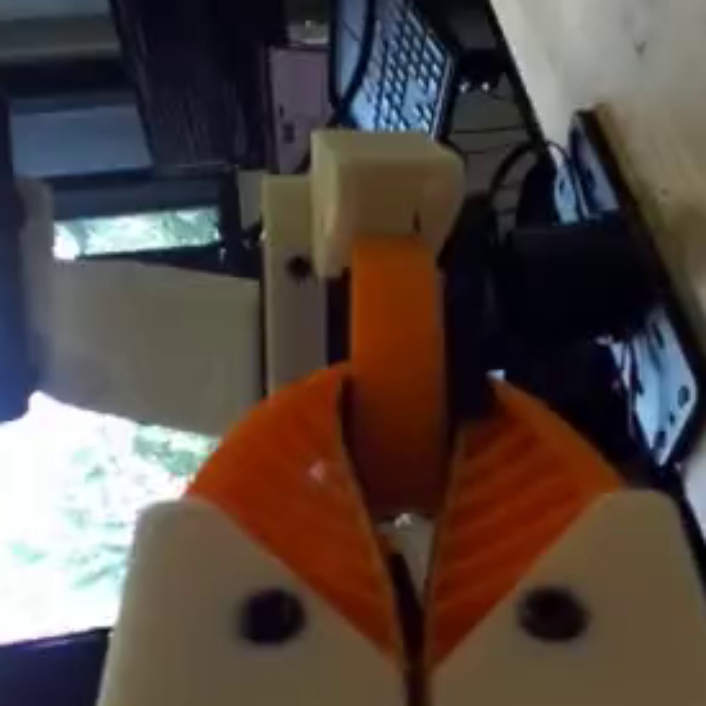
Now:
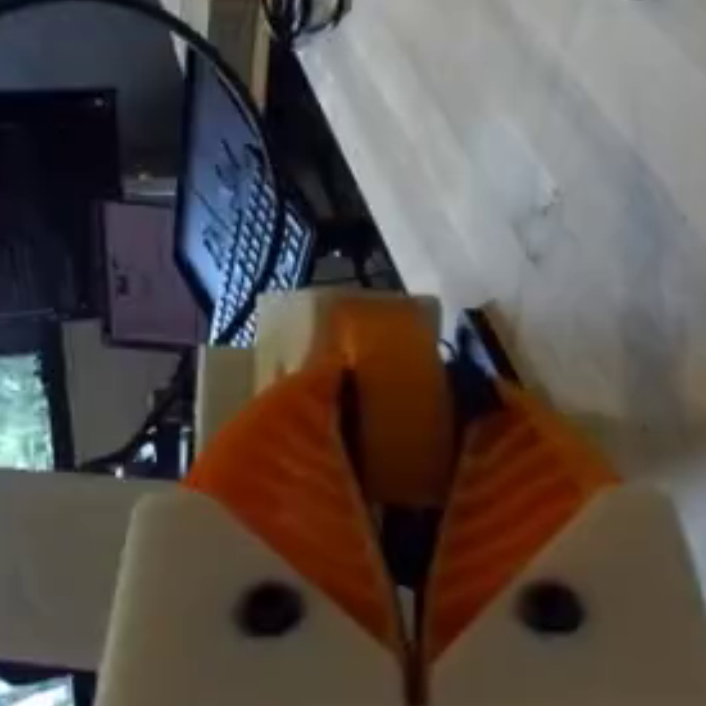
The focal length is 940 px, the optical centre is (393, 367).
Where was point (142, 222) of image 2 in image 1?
[304, 70]
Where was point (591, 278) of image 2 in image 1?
[687, 59]
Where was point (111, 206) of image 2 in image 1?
[277, 54]
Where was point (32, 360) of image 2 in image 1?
[210, 213]
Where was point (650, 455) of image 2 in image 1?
out of view
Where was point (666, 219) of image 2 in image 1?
out of view
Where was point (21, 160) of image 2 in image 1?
[192, 9]
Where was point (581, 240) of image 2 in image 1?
[679, 20]
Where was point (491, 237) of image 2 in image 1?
[603, 32]
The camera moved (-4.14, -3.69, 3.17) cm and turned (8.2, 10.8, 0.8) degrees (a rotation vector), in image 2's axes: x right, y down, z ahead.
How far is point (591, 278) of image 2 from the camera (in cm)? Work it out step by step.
In image 1: (687, 59)
Lens distortion: small
Without the rotation = (687, 59) rotated by (-8.2, -10.8, -0.8) degrees = (491, 209)
Parallax in x = 491 - 591 = -100 px
Pixels from centre = 491 - 393 = 98 px
Depth = (focal length · move right - pixels from centre · move ahead) / parallax = (940 · (-4.14) - 98 · 3.17) / (-100) = (-3891.6 - 310.66) / (-100) = -4202.26 / (-100) = 42.0 cm
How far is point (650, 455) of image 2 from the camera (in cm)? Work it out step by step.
In image 1: out of view, so can't triangulate
Depth by eye ≈ 39.0 cm
